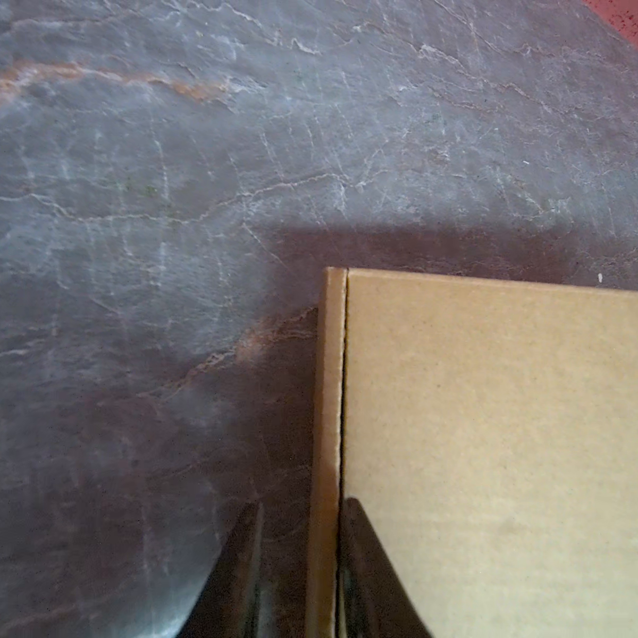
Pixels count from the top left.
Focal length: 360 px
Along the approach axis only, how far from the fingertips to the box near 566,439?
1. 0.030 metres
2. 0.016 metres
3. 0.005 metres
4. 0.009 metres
1

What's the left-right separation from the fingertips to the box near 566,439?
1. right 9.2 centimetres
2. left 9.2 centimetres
1

